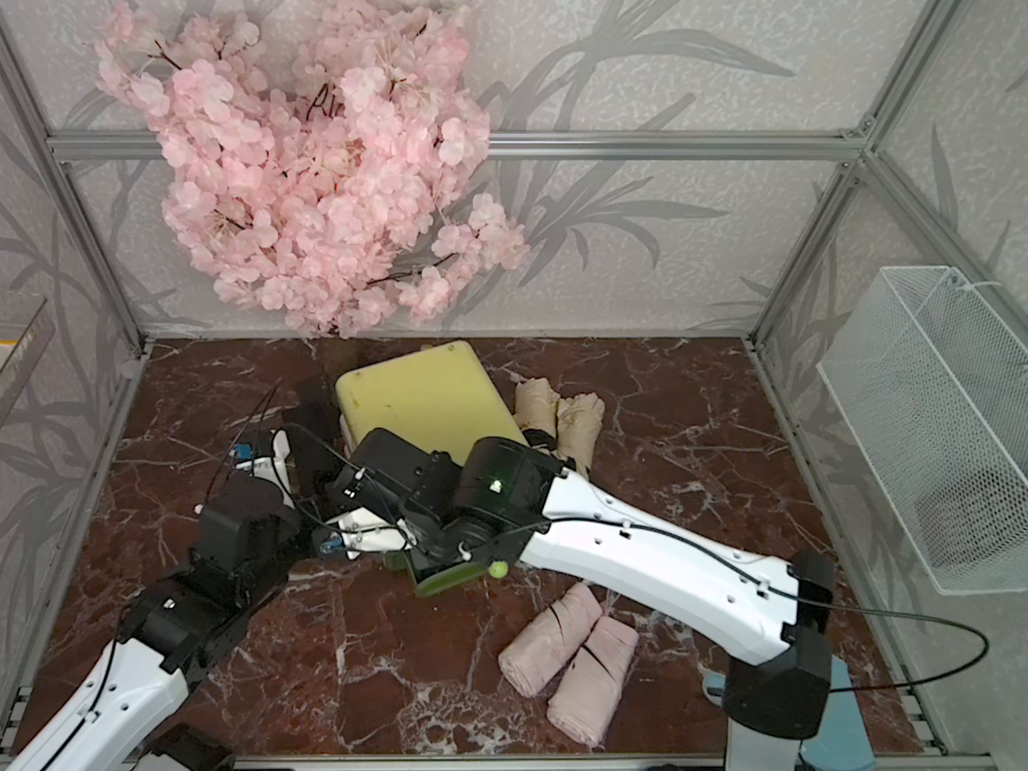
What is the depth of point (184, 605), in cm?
54.5
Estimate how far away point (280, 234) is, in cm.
72.5
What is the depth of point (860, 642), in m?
0.873
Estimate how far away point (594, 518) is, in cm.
46.0
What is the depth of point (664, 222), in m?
1.098
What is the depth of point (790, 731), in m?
0.473
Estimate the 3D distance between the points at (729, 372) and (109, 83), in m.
1.056
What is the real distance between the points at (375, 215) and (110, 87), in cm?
26.7
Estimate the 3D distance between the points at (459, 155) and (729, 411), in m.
0.739
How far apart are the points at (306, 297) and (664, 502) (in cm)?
62.2
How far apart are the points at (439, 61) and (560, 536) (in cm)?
53.1
